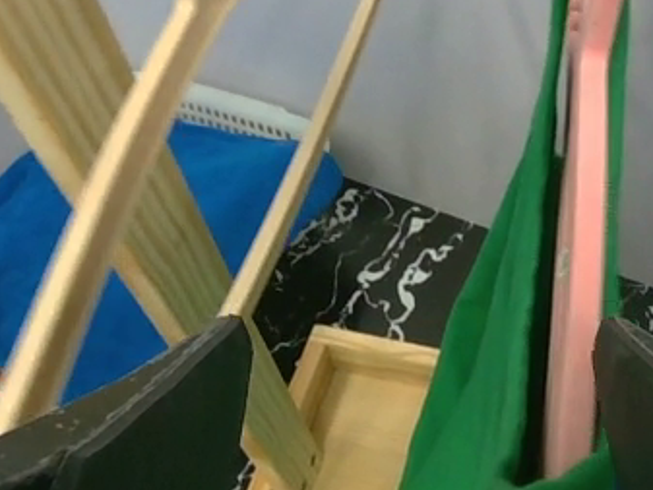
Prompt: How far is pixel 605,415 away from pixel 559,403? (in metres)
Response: About 0.017 m.

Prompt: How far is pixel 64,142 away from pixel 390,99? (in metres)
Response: About 0.426 m.

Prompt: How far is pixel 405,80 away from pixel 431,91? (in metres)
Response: About 0.024 m.

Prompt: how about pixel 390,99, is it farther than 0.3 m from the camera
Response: yes

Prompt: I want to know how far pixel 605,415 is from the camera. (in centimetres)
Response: 13.6 cm, roughly.

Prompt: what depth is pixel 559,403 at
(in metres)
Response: About 0.152 m.

